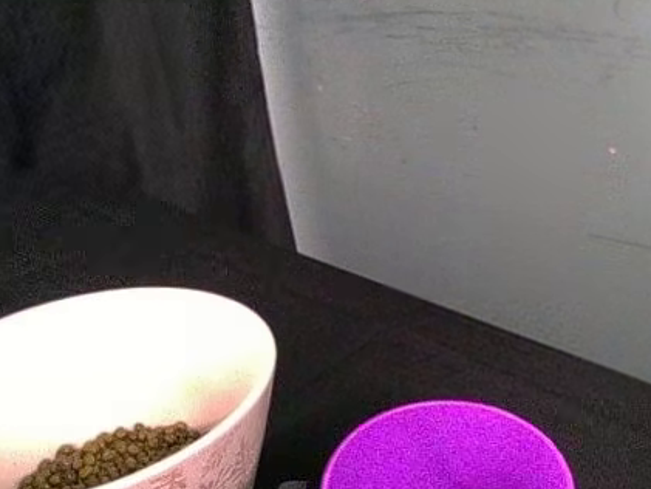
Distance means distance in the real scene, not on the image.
* **line length the point at 495,191 to the point at 42,147:** 0.58 metres
* **depth reading for the point at 207,440:** 0.18 metres
* **the point at 507,246 compared to the point at 426,390, nearer:** the point at 426,390
* **farther item, the point at 42,147 vs the point at 495,191:** the point at 42,147
* **the point at 569,322 camera range:** 0.67 metres
* **depth to the point at 531,76:** 0.61 metres
